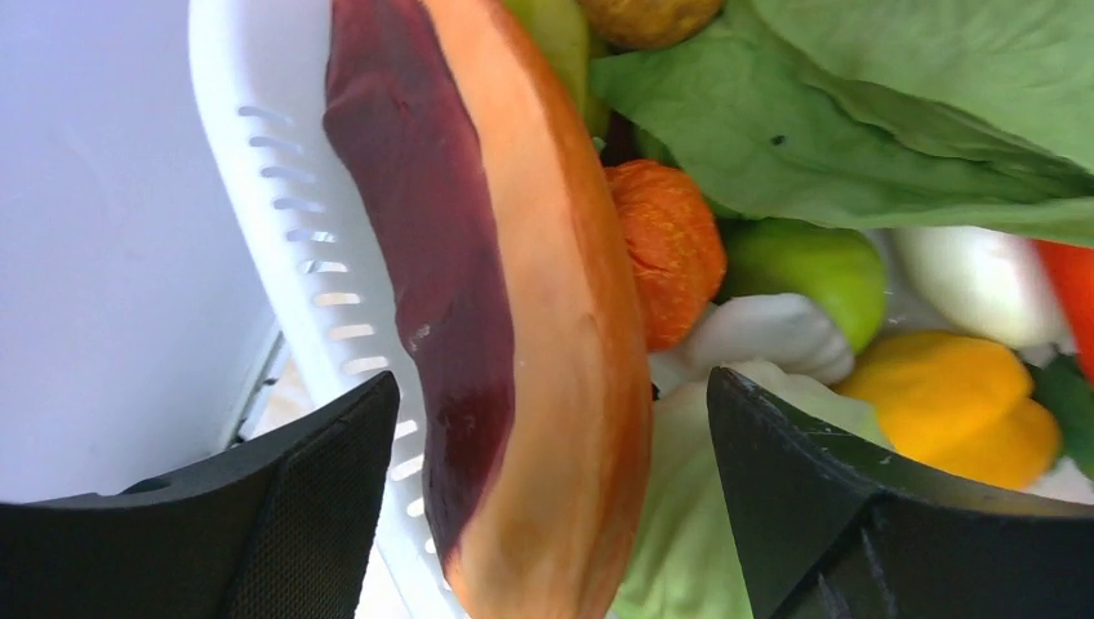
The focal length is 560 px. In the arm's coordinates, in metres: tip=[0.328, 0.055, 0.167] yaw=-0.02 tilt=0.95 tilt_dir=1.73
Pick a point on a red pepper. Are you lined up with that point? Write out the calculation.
Red pepper: at (1064, 258)
Where the gripper would land, going straight down: (556, 382)
Error right in the picture ≈ 0.152 m
Error up in the picture ≈ 0.037 m
Picture right, in the arm's axes = (cos(yaw), sin(yaw)) = (cos(-0.02), sin(-0.02)) = (1.000, -0.020)
Picture up, in the arm's axes = (-sin(yaw), cos(yaw)) = (0.020, 1.000)
Move = error right × picture right + error up × picture up = 0.152 × (1.000, -0.020) + 0.037 × (0.020, 1.000) = (0.153, 0.034) m
Target = tip + move = (0.328, 0.055) + (0.153, 0.034) = (0.481, 0.089) m
Distance to move = √(0.153² + 0.034²) = 0.157 m
Lined up (within 0.02 m)? 0.157 ≥ 0.02, so no
